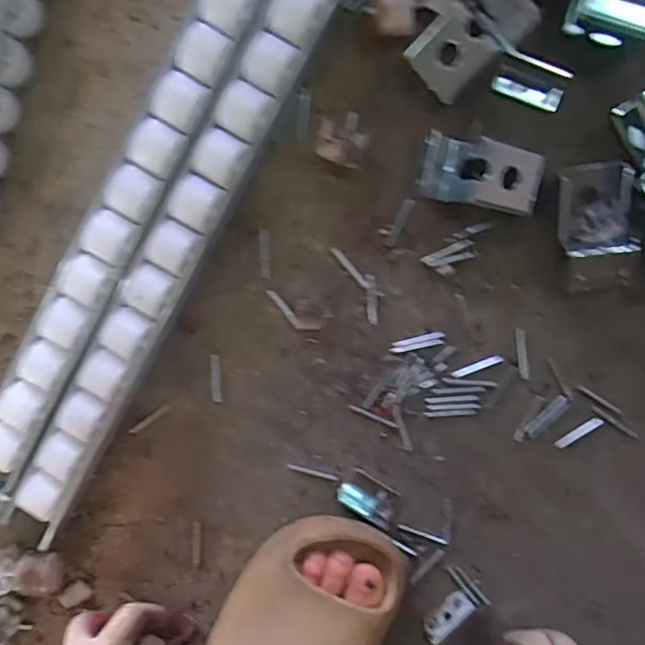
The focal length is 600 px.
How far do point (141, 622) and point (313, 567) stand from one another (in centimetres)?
13.7

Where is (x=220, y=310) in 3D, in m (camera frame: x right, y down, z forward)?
(-0.078, -0.009, 0.457)

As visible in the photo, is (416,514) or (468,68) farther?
(416,514)

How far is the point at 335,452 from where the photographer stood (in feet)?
1.530

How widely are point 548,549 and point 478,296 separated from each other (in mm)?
204

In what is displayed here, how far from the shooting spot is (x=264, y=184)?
445 mm

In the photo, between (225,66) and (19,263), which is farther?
(19,263)

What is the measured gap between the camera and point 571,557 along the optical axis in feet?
1.510

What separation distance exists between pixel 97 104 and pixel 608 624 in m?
0.557

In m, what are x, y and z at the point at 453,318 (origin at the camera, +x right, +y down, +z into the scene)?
(0.099, -0.003, 0.448)

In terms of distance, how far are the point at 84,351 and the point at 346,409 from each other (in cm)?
19.9

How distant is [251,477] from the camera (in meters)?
0.475

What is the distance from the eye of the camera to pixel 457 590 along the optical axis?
1.524ft

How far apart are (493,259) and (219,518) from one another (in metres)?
0.295

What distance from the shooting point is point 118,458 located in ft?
1.578

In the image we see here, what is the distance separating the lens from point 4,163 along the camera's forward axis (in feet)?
1.477

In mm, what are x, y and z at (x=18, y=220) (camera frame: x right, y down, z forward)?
(-238, -80, 465)

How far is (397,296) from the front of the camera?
1.472 feet

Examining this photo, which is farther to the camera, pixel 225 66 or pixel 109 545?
pixel 109 545

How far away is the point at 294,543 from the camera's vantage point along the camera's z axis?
43.6 centimetres

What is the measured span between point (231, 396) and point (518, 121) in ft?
0.973

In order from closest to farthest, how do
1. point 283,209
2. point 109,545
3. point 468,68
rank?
point 468,68 < point 283,209 < point 109,545

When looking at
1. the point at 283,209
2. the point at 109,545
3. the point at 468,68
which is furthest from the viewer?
the point at 109,545
